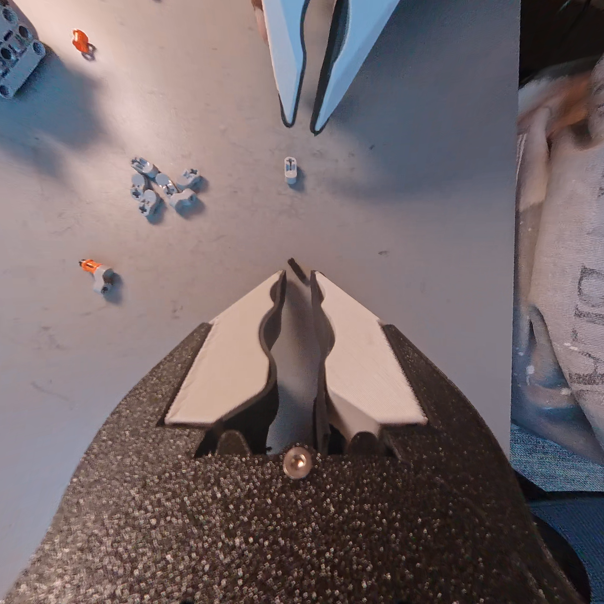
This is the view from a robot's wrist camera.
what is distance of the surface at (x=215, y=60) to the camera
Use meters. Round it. 0.17 meters.
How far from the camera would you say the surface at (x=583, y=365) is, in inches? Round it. 6 inches.
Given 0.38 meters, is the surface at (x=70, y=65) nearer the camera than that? Yes.
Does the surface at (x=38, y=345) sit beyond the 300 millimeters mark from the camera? No.
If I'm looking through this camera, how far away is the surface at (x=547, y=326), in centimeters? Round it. 15 centimeters.
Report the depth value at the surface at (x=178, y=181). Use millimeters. 152 millimeters.
